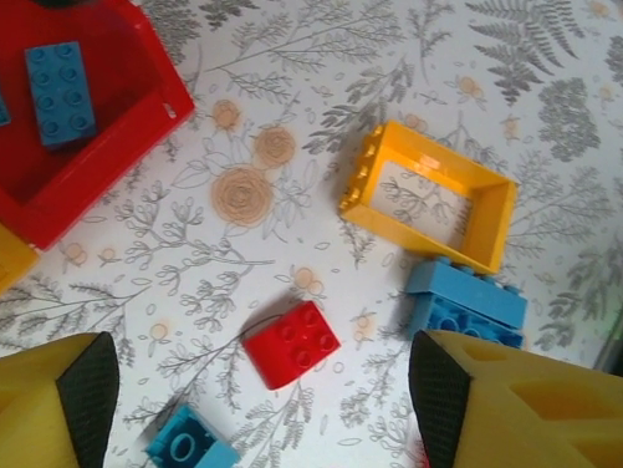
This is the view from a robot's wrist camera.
<question>If the arm jogs its gripper a bit to the right in the camera image, does that move it away from or toward the light blue brick near x=465, y=308?</question>
<answer>Toward</answer>
<question>After trading the spots of the small blue brick near x=190, y=446 and the light blue brick near x=465, y=308, which way would the light blue brick near x=465, y=308 have moved in the picture, left or right?</question>
<answer>Left</answer>
<question>Suppose something hits the small blue brick near x=190, y=446 on the side opposite the red brick near x=291, y=344. Does the small blue brick near x=190, y=446 move right or left in the image?</question>
<answer>Right</answer>
